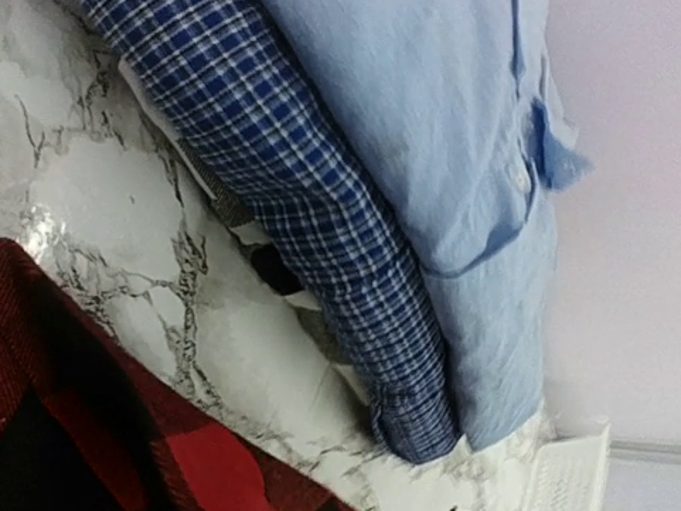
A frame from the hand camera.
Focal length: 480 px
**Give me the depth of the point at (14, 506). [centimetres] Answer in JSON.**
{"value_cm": 8.3}

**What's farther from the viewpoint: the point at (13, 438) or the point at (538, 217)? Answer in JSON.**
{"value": "point at (538, 217)"}

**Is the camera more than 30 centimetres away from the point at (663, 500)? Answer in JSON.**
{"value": true}

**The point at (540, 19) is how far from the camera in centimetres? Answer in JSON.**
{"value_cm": 20.8}

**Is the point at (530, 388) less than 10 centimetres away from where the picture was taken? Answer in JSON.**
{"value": false}

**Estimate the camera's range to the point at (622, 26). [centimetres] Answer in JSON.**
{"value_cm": 26.7}

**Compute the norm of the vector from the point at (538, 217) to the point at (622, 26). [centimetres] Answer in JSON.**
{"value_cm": 20.0}

